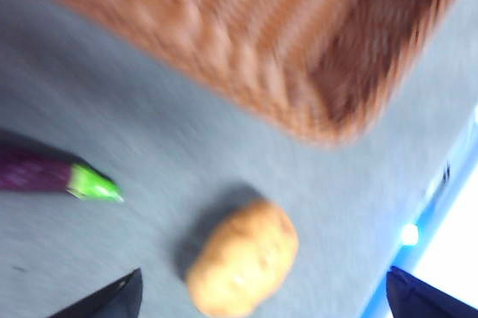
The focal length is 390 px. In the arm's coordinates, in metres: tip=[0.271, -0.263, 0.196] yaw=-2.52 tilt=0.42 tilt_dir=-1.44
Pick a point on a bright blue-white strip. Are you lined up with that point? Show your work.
Bright blue-white strip: pixel (405, 254)
Where the gripper would land: (224, 242)
Gap right in the picture ≈ 0.171 m
Gap up in the picture ≈ -0.020 m
Picture right, in the arm's axes = (cos(yaw), sin(yaw)) = (cos(-2.52), sin(-2.52)) = (-0.813, -0.582)
Picture up, in the arm's axes = (-sin(yaw), cos(yaw)) = (0.582, -0.813)
Move = gap right × picture right + gap up × picture up = 0.171 × (-0.813, -0.582) + (-0.020) × (0.582, -0.813) = (-0.151, -0.083) m
Goal = tip + move = (0.271, -0.263) + (-0.151, -0.083) = (0.120, -0.346) m
Distance to move = √((-0.151)² + (-0.083)²) = 0.172 m
Lined up (within 0.02 m)? 0.172 ≥ 0.02, so no
